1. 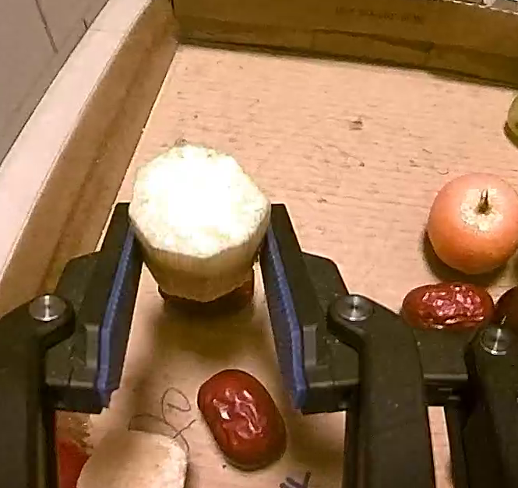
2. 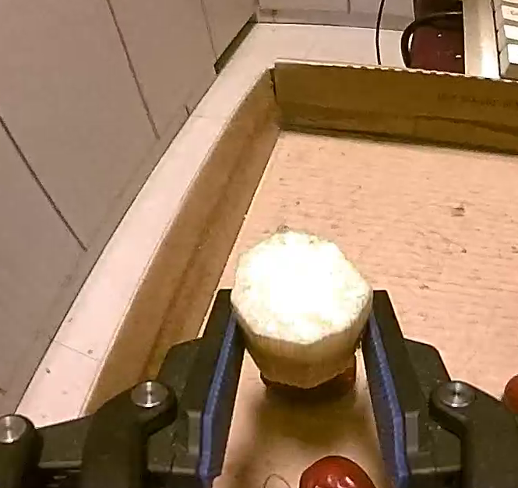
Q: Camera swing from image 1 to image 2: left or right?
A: left
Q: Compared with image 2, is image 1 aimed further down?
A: yes
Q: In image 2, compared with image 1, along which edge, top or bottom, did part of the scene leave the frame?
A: bottom
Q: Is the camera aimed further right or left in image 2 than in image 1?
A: left
